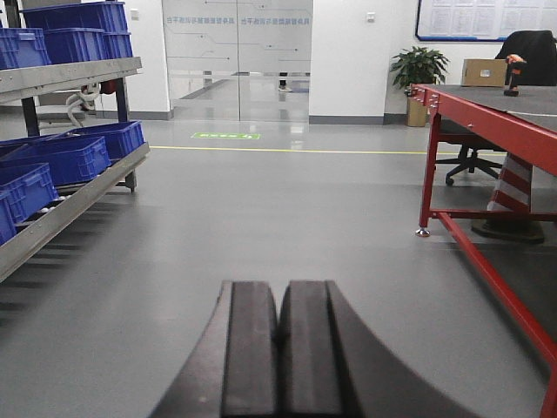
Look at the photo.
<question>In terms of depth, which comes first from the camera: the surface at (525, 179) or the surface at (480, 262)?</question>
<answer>The surface at (480, 262).</answer>
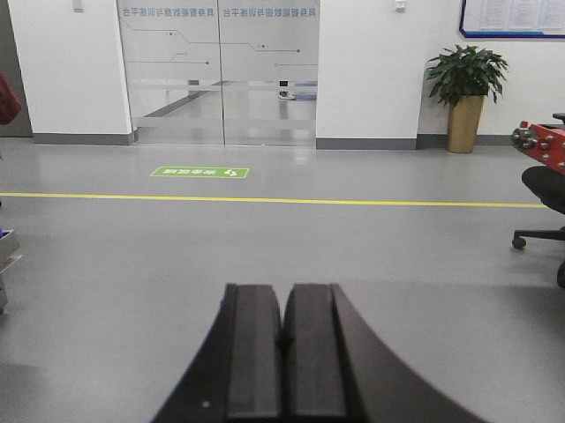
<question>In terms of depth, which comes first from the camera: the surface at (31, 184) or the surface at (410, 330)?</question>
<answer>The surface at (410, 330).</answer>
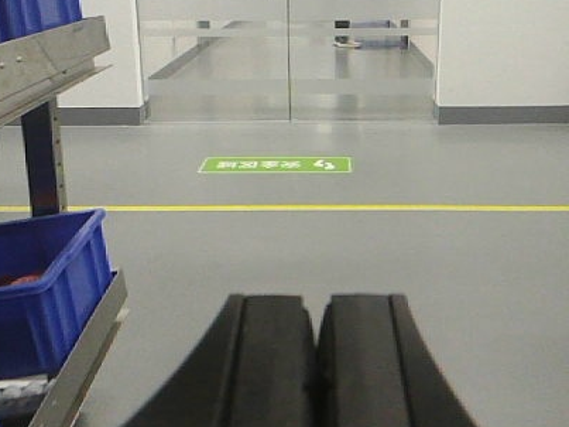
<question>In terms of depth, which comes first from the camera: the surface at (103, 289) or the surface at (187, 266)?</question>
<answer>The surface at (103, 289).</answer>
